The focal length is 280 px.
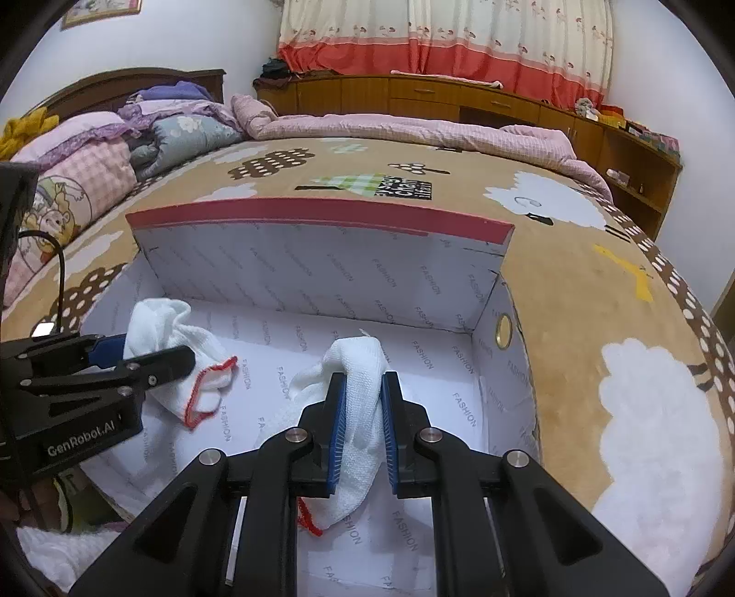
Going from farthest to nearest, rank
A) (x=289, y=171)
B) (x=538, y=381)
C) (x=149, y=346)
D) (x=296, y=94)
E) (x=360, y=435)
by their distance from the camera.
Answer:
(x=296, y=94), (x=289, y=171), (x=538, y=381), (x=149, y=346), (x=360, y=435)

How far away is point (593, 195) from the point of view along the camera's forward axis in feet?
1.84

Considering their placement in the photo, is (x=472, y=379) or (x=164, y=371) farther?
(x=472, y=379)

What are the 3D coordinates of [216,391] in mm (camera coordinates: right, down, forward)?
(-92, 50, 149)

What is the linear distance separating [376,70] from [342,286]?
2513 mm

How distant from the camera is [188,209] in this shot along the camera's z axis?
0.518 feet

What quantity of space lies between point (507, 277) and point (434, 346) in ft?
0.44

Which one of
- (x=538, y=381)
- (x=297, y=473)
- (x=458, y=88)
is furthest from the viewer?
(x=458, y=88)

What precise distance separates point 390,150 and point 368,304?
0.65 m

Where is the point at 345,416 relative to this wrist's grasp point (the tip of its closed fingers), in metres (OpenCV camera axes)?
(-0.010, 0.006, -0.023)

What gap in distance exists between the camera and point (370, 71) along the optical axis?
1753mm

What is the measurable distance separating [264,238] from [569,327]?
25.5 centimetres

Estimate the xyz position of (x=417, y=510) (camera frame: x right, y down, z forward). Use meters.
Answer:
(0.023, 0.097, 0.109)

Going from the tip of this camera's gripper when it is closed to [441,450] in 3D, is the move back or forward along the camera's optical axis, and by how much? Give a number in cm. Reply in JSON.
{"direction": "back", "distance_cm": 6.0}

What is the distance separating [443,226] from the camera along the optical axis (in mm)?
130

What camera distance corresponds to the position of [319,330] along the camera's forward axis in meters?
0.19

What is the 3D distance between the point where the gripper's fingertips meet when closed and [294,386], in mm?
45

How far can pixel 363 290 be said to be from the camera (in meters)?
0.18

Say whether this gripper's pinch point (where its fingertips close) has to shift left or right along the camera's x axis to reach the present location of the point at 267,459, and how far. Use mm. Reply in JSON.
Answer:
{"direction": "left", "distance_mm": 28}

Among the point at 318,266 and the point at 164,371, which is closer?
the point at 164,371

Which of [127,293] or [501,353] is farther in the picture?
[127,293]

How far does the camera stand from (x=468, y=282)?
0.15 metres

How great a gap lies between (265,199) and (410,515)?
0.18 meters

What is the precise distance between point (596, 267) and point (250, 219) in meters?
0.40

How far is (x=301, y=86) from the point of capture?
1.73 meters

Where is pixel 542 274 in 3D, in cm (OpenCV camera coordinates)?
(18.9, -3.7, 26.4)

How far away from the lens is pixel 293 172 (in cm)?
53.2
